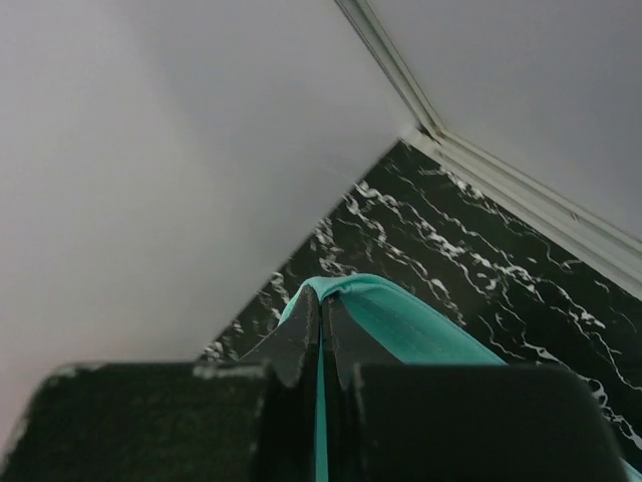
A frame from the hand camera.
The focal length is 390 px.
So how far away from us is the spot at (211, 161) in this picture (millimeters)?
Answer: Roughly 606 mm from the viewpoint.
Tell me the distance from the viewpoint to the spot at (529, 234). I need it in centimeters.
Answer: I'd say 54.6 cm.
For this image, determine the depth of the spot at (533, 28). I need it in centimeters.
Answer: About 32.3 cm.
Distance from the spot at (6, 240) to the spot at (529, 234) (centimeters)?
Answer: 72.1 cm
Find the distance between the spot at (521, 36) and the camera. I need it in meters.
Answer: Roughly 0.343 m.
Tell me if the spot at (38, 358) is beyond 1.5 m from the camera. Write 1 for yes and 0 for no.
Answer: 0
